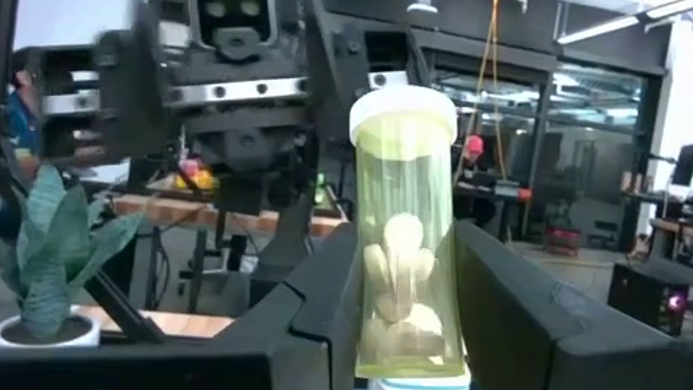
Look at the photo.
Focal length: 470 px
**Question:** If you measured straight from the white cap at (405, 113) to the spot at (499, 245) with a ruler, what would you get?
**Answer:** I'd say 3.4 cm.

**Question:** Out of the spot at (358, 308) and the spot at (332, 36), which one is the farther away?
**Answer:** It would be the spot at (332, 36).

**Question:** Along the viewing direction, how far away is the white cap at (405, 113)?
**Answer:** Its depth is about 10.2 cm.

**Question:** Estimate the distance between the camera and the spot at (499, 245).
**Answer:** 9.0 cm, roughly.

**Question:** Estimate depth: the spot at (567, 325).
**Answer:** Depth: 6.2 cm.

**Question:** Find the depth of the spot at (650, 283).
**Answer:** The spot at (650, 283) sits about 317.5 cm away.

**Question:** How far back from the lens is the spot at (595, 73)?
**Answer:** Looks like 469.3 cm.

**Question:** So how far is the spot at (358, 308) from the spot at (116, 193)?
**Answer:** Just about 177.0 cm.

